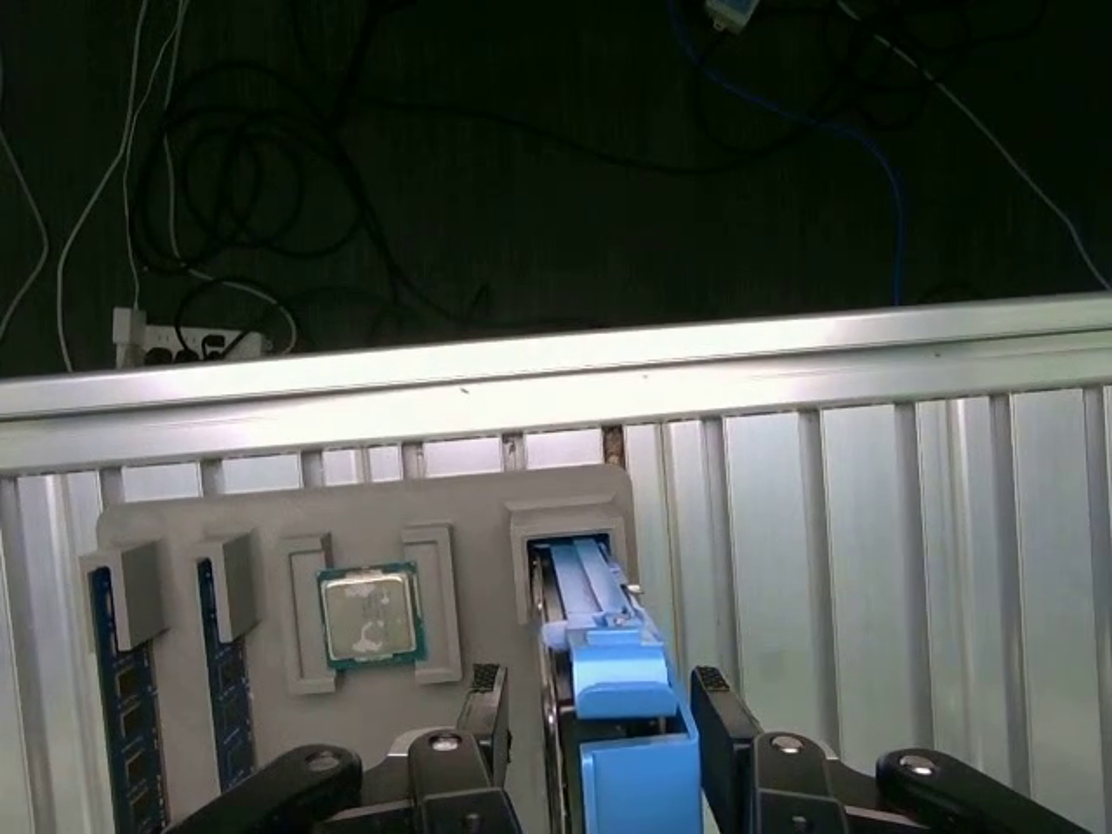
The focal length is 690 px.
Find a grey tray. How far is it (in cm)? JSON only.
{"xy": [263, 523], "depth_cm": 25.9}
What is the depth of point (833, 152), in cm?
111.7
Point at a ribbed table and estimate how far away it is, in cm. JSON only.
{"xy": [869, 523], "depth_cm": 27.9}
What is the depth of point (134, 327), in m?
1.069
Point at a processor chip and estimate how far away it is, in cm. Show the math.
Position in the image: (369, 615)
Edges: (321, 621), (418, 609)
Size in the image = sqrt((418 - 321)^2 + (621 - 609)^2) = 98 px
True size: about 3.6 cm
Depth = focal length * true size / size in the image = 690 * 3.6 / 98 = 25.3 cm
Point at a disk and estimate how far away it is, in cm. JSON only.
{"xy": [629, 749], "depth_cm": 11.4}
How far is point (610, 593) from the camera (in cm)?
17.3
